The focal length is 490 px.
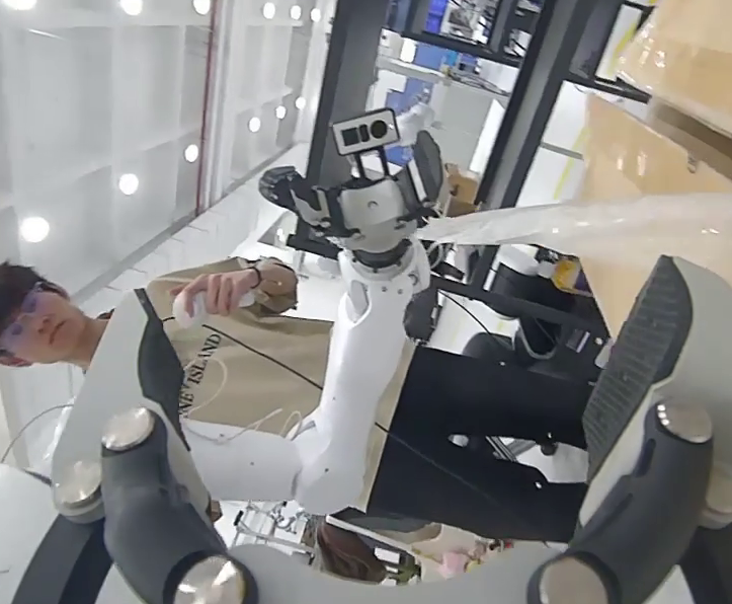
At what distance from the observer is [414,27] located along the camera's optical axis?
1.489m

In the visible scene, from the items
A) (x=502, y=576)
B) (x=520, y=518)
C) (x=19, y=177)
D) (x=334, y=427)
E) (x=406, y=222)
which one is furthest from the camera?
(x=19, y=177)

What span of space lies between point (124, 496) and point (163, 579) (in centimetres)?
1.4

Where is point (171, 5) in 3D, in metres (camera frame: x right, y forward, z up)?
(-1.877, 4.482, 2.753)

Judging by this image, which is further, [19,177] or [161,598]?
[19,177]

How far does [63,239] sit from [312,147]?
4.636m

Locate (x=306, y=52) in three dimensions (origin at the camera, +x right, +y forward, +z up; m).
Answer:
(-0.697, 5.175, 2.665)

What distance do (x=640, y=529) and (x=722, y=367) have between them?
29 mm

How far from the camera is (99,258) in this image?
5063 millimetres

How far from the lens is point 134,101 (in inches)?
180.21

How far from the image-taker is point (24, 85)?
11.647 feet

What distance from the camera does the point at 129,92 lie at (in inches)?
176.89

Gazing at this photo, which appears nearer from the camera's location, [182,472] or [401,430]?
[182,472]

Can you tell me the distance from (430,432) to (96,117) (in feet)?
15.150

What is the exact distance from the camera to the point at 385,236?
45.2 centimetres

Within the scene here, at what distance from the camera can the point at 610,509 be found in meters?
0.067

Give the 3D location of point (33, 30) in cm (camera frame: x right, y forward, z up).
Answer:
(-237.6, 341.2, 188.8)

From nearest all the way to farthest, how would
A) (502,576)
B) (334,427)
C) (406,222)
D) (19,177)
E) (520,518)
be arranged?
(502,576)
(406,222)
(334,427)
(520,518)
(19,177)

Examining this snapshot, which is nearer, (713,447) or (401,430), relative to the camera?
(713,447)

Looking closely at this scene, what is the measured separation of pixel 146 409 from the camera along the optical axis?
0.087m

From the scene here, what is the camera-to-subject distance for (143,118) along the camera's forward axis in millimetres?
4765

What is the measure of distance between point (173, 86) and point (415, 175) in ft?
17.292

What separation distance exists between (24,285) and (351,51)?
745 mm
